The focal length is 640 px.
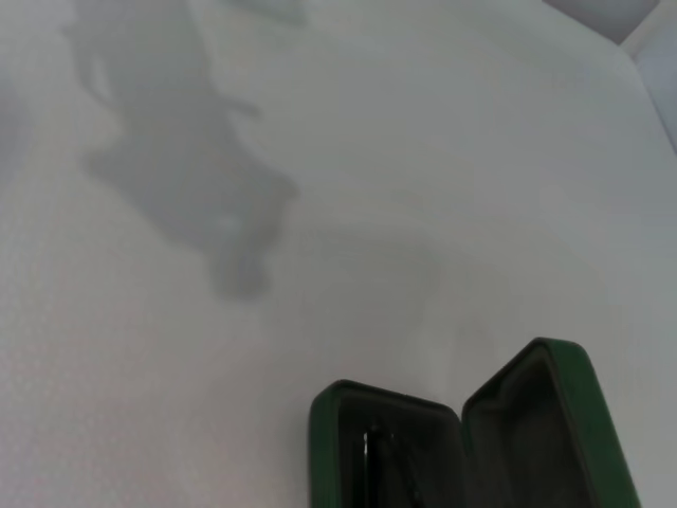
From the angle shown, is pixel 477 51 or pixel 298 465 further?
pixel 477 51

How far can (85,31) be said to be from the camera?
0.316 metres

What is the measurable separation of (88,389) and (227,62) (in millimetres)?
203

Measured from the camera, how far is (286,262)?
0.298 meters

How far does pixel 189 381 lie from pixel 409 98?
0.259 meters

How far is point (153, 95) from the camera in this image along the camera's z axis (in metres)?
0.315

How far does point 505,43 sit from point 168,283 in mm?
404

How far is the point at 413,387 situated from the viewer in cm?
29.4

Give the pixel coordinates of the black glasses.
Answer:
[373, 450]

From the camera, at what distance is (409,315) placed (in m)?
0.317

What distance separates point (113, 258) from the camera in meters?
0.257

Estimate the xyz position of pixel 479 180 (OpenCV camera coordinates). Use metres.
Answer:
(0.086, -0.048, 0.414)

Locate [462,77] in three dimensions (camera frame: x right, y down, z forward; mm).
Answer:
(87, -133, 480)

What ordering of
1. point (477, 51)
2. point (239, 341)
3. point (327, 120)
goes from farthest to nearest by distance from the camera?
point (477, 51), point (327, 120), point (239, 341)

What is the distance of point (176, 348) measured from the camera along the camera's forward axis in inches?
9.82

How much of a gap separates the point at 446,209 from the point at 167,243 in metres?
0.174

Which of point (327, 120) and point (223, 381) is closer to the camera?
point (223, 381)

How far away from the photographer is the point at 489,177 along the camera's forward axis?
422 millimetres
